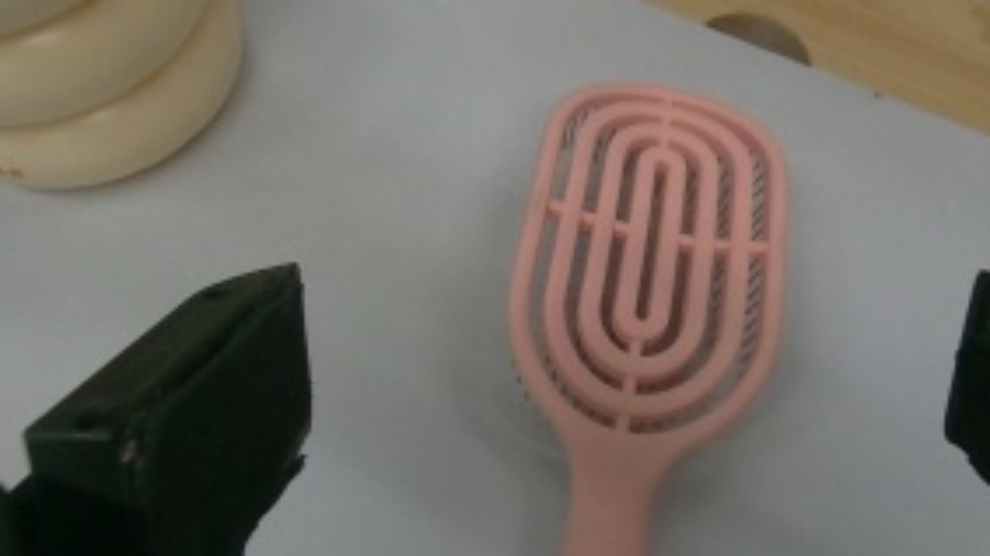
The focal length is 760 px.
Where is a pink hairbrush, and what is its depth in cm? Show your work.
Pixel: (648, 278)
Opposite edges: (525, 381), (759, 393)
Apparent size = √((759 − 525)² + (393 − 381)²) = 234 px
True size ≈ 6.0 cm
Distance = focal length × true size / apparent size = 760 × 6.0 / 234 = 19.5 cm
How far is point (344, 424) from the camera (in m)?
0.21
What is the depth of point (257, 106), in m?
0.26
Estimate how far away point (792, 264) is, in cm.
24.6
